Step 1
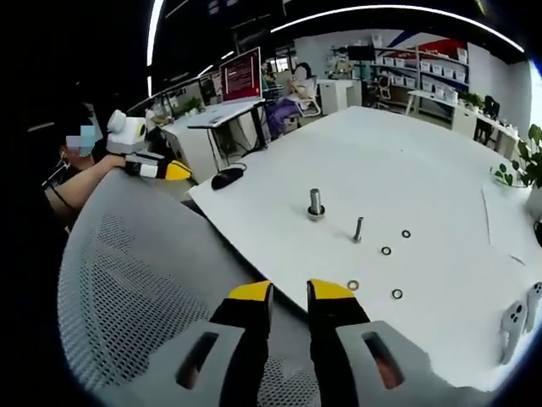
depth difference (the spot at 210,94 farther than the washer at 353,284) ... 412.0 centimeters.
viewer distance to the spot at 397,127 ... 71.0 centimeters.
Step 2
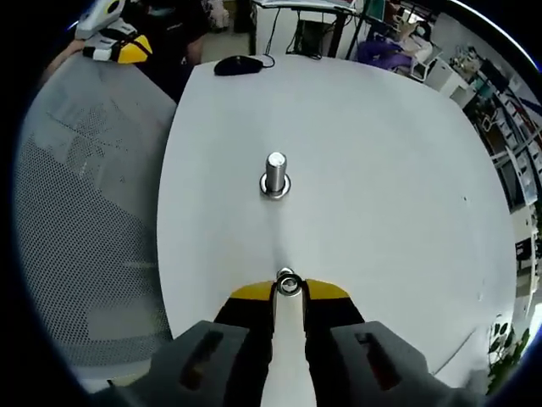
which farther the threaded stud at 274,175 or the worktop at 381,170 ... The worktop.
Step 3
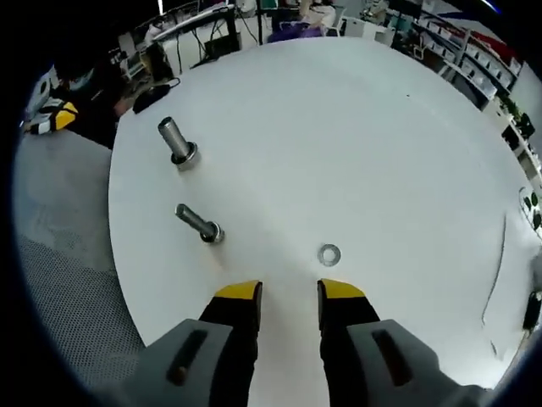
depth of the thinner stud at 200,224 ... 12.2 centimeters.
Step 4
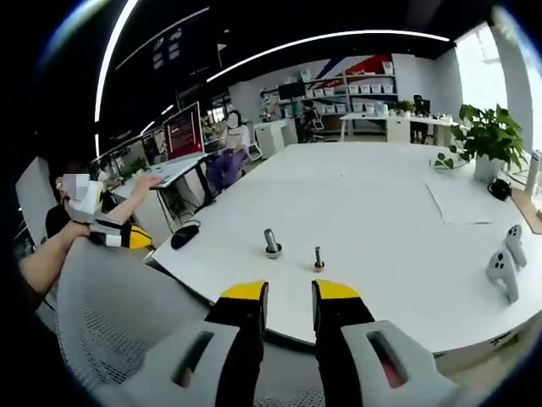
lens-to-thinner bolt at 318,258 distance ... 32.8 centimeters.
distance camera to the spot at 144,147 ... 386.6 centimeters.
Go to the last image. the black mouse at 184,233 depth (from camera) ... 50.4 centimeters.
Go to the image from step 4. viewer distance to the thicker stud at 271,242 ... 36.9 centimeters.
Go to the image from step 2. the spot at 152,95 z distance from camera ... 21.9 centimeters.
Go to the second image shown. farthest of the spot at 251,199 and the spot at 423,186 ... The spot at 423,186.
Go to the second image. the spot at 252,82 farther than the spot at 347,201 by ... 8.2 centimeters.
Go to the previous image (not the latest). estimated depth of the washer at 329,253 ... 14.8 centimeters.
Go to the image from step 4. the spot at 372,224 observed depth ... 41.3 centimeters.
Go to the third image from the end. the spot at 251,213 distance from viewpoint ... 21.1 centimeters.
